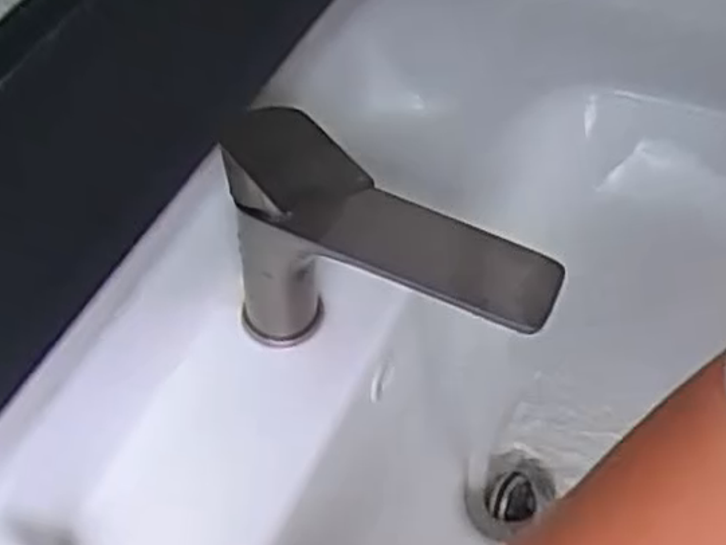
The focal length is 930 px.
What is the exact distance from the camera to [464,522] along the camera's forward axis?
23.98 inches

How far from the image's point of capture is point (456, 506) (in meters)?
0.611

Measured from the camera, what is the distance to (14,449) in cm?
44.6

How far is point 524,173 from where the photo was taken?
66.7 centimetres

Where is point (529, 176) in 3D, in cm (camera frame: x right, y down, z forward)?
(12.0, -6.9, 66.8)

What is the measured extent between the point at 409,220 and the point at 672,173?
0.689 ft

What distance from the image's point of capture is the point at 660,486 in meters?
0.321

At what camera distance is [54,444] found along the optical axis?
1.538ft

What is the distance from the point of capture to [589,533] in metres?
0.326

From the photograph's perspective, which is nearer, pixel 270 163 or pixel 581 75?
pixel 270 163

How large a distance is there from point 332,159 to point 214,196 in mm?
140

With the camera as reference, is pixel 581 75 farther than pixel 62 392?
Yes

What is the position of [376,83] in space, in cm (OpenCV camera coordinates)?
(0.9, -12.8, 62.3)

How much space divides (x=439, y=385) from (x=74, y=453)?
0.247 metres

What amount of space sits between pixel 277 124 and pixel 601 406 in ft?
1.093

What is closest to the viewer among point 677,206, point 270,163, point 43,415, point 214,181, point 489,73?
point 270,163

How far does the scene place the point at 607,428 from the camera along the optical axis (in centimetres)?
63.5

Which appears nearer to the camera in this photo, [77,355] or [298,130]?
[298,130]

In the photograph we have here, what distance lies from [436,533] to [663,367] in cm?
19.3

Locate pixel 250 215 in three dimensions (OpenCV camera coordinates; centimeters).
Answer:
(-5.4, -2.8, 44.6)

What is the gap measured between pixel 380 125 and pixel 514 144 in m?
0.103

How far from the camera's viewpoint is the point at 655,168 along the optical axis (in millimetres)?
567

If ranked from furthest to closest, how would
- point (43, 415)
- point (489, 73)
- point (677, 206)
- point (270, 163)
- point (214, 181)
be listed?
point (489, 73) → point (677, 206) → point (214, 181) → point (43, 415) → point (270, 163)
